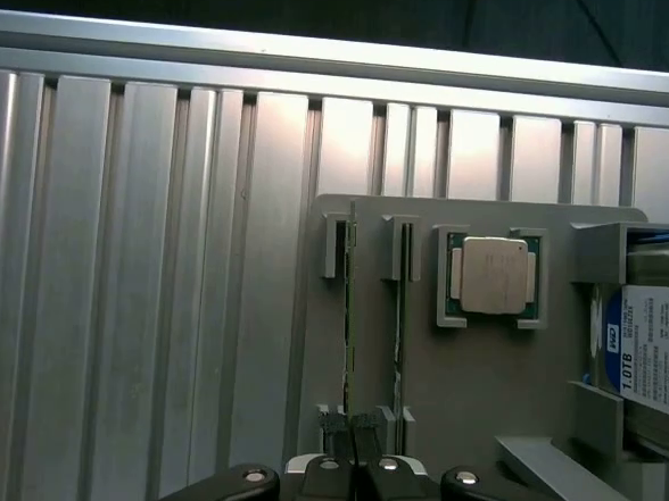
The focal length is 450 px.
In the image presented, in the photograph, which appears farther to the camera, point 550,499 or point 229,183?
point 229,183

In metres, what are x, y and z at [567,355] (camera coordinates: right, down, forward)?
(0.140, 0.063, 0.269)

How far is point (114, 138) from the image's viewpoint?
268 millimetres

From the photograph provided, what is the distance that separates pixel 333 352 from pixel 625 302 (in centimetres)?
16.0

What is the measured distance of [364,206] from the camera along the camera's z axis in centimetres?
26.7

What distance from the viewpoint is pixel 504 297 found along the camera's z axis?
254 mm

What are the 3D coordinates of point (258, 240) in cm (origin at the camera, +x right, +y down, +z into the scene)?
(-4.5, -0.6, 26.8)

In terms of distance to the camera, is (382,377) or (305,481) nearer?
(305,481)

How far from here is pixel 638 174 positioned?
287mm

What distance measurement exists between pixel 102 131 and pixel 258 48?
107 mm

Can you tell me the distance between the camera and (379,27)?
1175 mm

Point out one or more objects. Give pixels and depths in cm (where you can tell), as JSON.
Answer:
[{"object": "gray holder", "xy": [475, 375], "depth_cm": 26.4}, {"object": "ram", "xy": [352, 312]}]

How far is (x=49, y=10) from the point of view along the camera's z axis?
3.630ft

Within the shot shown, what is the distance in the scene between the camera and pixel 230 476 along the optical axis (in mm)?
97

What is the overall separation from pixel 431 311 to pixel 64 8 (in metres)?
1.29

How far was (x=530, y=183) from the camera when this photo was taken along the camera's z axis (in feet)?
0.92

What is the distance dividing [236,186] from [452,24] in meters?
1.14

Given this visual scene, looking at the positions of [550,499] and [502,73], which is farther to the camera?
[502,73]
